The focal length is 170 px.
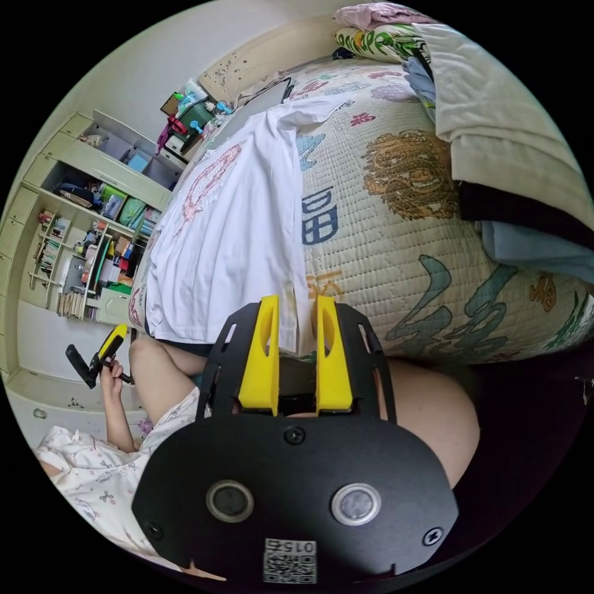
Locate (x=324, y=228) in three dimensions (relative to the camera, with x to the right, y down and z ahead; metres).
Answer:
(0.043, -0.119, 0.264)

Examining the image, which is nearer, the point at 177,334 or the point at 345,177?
the point at 345,177

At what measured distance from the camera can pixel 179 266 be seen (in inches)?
18.43

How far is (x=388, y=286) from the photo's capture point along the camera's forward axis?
0.677ft

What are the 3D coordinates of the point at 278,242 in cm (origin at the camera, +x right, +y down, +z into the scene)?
(-3.5, -10.7, 30.0)

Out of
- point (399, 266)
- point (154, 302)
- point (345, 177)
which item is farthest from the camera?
point (154, 302)

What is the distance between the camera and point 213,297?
35.0 cm

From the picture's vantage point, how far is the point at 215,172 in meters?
0.535

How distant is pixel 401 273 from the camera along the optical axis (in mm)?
197

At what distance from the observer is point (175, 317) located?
44.7cm

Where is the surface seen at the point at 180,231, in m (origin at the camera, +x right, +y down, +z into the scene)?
(-0.446, -0.275, 0.550)

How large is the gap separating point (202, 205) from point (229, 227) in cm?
26.8

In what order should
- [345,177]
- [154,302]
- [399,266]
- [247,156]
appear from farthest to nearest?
[154,302] → [247,156] → [345,177] → [399,266]

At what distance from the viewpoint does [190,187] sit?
67.2 centimetres

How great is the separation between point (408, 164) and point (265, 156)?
1.210 ft

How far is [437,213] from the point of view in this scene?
0.571ft

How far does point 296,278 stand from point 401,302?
0.157m

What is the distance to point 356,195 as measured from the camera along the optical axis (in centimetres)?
24.4

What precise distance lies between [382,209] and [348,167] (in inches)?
5.05

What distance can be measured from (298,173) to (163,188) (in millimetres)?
4256

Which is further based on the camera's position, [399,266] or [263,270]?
[263,270]

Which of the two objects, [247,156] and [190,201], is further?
[190,201]

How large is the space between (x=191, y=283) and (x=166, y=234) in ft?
1.698
